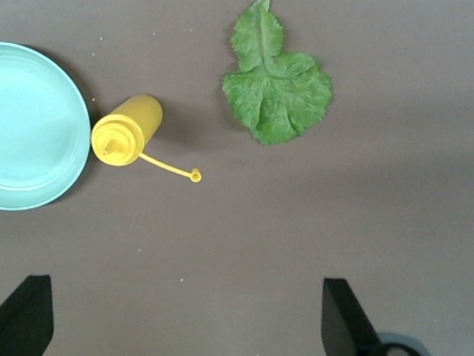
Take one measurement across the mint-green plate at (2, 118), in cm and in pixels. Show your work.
True size: about 19.6 cm
Edge pixels: (4, 43), (4, 208)
Size in the image = 208 - 43 = 165 px
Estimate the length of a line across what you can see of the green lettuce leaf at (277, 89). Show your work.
True size: about 14.3 cm
Edge pixels: (234, 31), (306, 129)
Size in the image = sqrt((306 - 234)^2 + (129 - 31)^2) = 122 px
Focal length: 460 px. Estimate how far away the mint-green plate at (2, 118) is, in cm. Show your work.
Distance = focal length * true size / size in the image = 460 * 19.6 / 165 = 54.6 cm
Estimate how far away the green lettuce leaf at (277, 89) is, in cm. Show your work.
Distance = focal length * true size / size in the image = 460 * 14.3 / 122 = 53.9 cm
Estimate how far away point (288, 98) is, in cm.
53.7
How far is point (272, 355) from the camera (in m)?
0.620
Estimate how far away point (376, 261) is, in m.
0.591
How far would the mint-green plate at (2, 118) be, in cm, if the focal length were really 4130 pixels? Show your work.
Distance = focal length * true size / size in the image = 4130 * 19.6 / 165 = 490.6 cm
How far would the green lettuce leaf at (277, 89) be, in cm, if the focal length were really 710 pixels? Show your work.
Distance = focal length * true size / size in the image = 710 * 14.3 / 122 = 83.2 cm
